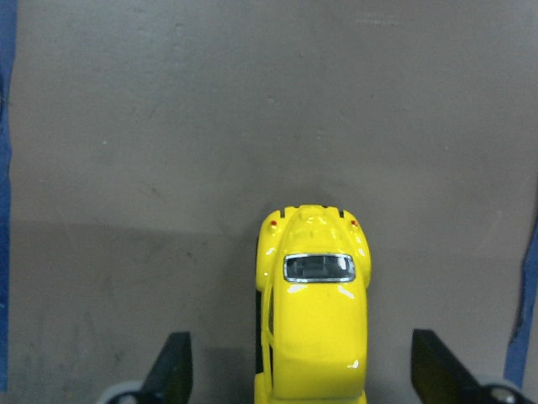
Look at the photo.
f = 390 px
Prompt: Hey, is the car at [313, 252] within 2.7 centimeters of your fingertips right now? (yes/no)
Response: No

